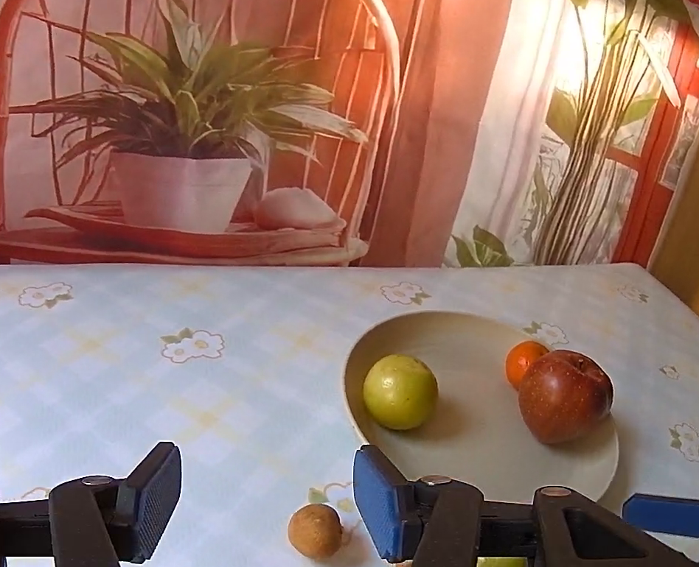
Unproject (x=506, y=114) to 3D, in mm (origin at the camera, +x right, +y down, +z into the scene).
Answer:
(186, -196, 605)

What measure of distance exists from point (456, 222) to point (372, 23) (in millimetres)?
270

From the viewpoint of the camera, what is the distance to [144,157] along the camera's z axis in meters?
0.51

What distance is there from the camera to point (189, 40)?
0.46 meters

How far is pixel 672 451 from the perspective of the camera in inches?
14.58

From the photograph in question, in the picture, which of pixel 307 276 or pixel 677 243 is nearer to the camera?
pixel 307 276

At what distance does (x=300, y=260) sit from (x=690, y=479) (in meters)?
0.45

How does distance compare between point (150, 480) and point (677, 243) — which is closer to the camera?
point (150, 480)

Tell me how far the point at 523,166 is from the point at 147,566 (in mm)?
593

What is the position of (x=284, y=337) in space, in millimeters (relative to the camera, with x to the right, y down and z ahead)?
(-48, 40, 405)

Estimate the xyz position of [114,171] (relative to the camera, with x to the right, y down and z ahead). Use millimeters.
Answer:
(-229, -115, 506)

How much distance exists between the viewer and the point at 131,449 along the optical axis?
0.944 feet

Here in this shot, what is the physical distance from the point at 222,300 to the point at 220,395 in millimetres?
109

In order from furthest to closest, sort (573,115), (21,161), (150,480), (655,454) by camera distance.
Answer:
(573,115)
(21,161)
(655,454)
(150,480)

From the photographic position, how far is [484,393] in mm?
382

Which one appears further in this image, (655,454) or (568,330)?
(568,330)

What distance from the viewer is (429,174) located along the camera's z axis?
62.0cm

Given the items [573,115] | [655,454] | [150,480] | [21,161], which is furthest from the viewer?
[573,115]

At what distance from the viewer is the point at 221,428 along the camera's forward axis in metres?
0.32

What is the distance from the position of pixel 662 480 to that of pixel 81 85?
0.59 meters

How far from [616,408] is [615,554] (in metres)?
0.37

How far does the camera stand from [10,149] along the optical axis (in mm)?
459

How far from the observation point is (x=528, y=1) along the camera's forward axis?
527mm
